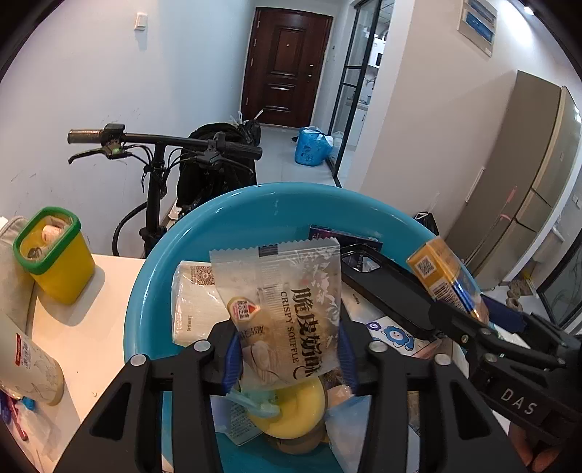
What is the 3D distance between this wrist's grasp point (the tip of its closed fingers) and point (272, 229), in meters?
0.142

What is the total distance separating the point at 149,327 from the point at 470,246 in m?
1.804

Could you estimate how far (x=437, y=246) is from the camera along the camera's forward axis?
126 millimetres

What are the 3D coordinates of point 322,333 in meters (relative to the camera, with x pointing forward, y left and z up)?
(0.087, -0.013, -0.036)

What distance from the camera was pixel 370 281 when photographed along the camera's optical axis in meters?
0.197

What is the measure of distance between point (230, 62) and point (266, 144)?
1.174 m

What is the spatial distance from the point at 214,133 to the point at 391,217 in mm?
724

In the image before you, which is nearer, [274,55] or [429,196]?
[429,196]

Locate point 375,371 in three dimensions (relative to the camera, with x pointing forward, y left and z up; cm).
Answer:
(6.1, -2.8, -4.1)

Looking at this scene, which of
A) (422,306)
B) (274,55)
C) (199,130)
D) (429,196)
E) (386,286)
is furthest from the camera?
(274,55)

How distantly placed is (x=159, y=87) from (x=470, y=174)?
2.042 m

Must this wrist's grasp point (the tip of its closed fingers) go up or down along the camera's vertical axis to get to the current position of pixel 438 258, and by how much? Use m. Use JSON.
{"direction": "up", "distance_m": 0.027}

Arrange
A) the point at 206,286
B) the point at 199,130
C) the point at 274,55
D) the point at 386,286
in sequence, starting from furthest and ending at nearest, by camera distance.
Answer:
the point at 274,55 → the point at 199,130 → the point at 386,286 → the point at 206,286

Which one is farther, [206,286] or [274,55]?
[274,55]

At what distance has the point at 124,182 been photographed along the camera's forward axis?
2.536 feet

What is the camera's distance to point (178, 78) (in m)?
0.956

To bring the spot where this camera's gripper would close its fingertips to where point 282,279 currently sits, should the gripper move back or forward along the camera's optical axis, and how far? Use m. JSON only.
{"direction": "back", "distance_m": 0.046}

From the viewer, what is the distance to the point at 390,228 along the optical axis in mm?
268

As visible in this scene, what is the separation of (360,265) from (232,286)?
19.6 cm

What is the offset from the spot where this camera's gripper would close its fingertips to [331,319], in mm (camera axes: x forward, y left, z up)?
(-43, -17, 4)

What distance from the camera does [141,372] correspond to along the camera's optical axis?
54mm

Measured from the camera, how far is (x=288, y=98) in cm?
302.2

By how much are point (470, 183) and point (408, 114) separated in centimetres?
77.7

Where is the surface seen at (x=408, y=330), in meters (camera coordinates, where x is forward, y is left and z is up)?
(0.147, -0.091, -0.066)

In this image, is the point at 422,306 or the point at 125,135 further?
the point at 125,135

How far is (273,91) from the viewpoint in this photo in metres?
2.936

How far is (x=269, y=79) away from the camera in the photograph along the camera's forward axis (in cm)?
277.8
